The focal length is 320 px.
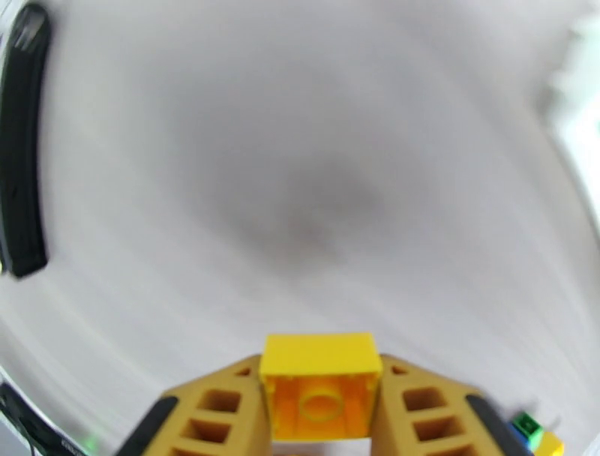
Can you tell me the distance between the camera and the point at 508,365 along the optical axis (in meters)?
0.175

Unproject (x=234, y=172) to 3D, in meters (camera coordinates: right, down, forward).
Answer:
(-0.035, -0.020, 0.132)

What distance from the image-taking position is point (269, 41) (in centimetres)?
12.7

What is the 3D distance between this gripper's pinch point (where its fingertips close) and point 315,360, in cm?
2.3

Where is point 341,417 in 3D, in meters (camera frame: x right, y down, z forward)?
(0.007, 0.055, 0.073)

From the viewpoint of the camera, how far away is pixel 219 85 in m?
0.127

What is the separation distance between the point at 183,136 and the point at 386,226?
0.102 m

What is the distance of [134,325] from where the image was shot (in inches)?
5.21

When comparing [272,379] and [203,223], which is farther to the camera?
[203,223]

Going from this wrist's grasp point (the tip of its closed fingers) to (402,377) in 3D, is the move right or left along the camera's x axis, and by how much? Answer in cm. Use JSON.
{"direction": "right", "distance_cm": 2.0}

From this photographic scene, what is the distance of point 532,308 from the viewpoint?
0.171 meters

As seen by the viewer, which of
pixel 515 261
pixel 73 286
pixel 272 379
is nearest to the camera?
pixel 272 379

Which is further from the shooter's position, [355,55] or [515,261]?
[515,261]

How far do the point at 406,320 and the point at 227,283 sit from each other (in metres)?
0.092

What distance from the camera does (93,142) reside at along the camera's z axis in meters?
0.119

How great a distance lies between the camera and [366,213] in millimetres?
143

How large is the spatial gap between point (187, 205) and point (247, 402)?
9.3 cm

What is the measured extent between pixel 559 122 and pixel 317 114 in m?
0.174

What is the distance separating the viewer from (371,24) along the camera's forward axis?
0.437ft

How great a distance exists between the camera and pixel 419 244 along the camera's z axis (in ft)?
0.491

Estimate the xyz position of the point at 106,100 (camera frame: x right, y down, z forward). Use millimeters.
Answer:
(-102, -57, 118)

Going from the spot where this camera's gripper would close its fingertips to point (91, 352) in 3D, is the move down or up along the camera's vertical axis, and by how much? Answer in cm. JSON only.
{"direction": "down", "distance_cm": 2.9}

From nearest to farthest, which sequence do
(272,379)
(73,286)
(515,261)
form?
1. (272,379)
2. (73,286)
3. (515,261)

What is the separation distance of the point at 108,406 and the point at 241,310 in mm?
125

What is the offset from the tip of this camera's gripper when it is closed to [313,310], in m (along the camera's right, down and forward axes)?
(-0.003, -0.005, 0.055)

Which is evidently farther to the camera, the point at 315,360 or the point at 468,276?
the point at 468,276

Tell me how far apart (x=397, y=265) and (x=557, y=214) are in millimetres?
131
